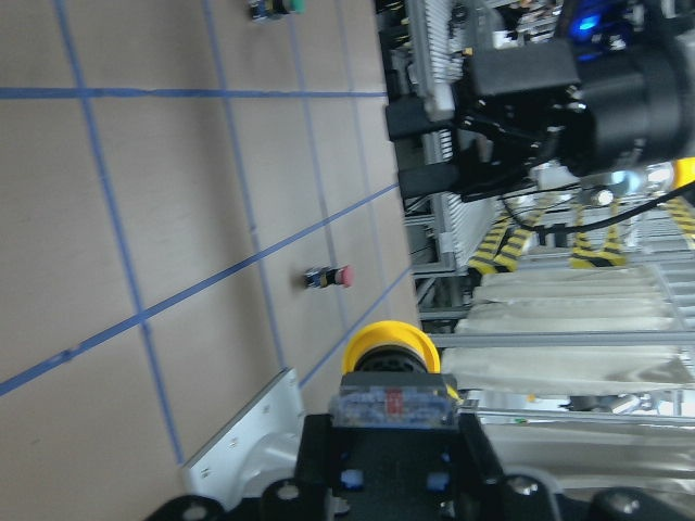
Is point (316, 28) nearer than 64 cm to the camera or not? no
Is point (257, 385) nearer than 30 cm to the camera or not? no
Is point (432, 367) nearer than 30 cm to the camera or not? yes
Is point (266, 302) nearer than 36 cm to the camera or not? no
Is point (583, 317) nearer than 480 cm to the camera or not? yes
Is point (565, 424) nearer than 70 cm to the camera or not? no
